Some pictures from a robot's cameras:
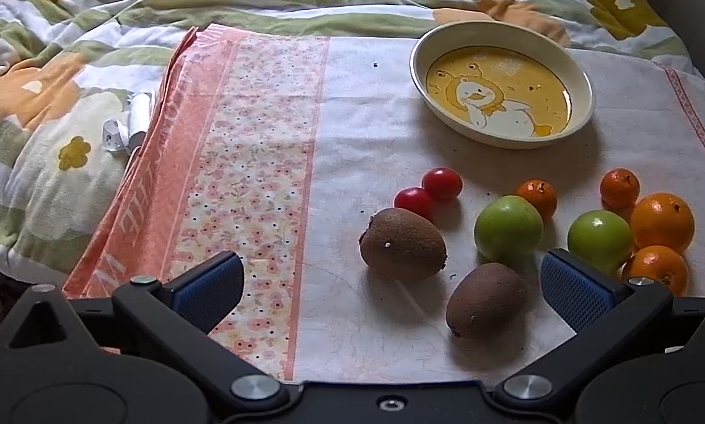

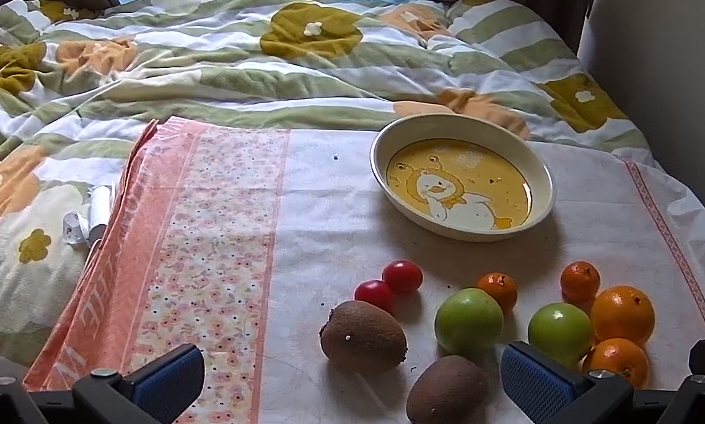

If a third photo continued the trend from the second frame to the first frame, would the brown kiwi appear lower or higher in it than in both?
higher

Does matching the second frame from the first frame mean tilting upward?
yes

